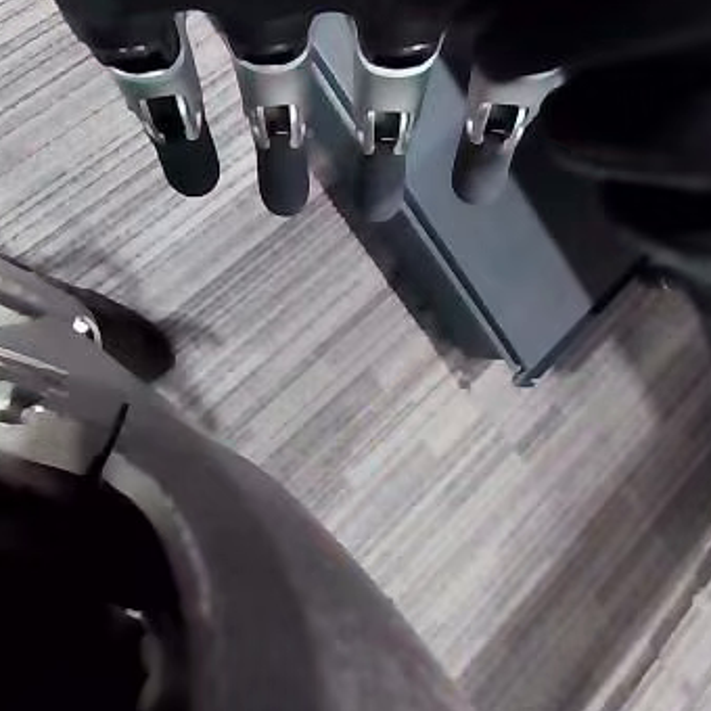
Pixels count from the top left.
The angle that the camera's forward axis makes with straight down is 23 deg.
